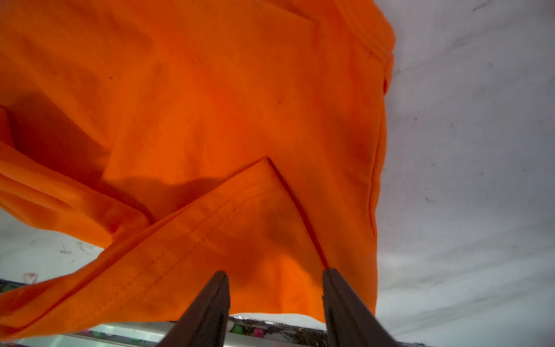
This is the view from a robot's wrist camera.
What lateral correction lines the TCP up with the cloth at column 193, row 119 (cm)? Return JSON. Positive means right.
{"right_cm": -4.8}
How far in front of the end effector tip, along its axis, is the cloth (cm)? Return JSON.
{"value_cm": 5.1}
